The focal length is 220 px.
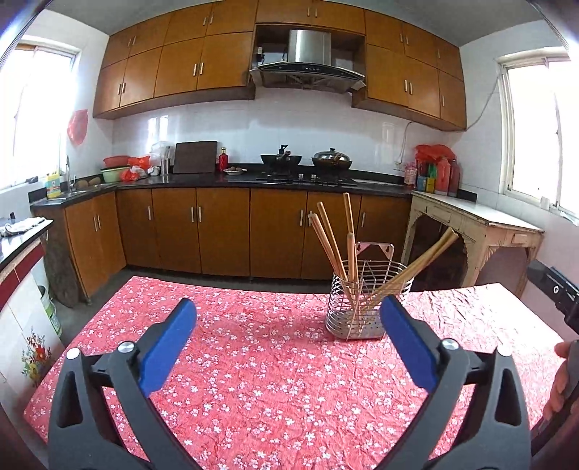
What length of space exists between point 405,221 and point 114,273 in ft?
7.69

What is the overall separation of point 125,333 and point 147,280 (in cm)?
19.2

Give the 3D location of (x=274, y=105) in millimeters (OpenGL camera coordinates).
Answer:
(-127, 1146, -1729)

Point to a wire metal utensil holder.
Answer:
(366,302)

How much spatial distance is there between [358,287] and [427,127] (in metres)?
2.30

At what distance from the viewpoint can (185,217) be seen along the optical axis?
145.4 cm

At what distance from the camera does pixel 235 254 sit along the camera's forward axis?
5.148 ft

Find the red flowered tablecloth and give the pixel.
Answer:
(275, 376)

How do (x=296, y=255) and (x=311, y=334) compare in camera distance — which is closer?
(x=311, y=334)

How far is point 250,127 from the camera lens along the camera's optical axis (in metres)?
1.79

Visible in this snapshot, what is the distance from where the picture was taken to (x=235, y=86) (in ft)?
4.42

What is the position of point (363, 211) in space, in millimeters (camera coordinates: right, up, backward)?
(518, 165, -1487)

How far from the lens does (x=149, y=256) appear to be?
1.56m

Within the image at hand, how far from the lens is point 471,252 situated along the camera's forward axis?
0.80 meters

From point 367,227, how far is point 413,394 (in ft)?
4.51

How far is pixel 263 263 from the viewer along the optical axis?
1.60 m

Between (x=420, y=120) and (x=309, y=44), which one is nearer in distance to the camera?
(x=309, y=44)

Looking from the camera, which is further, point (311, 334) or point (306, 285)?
point (306, 285)

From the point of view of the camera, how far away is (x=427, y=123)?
1.68 m
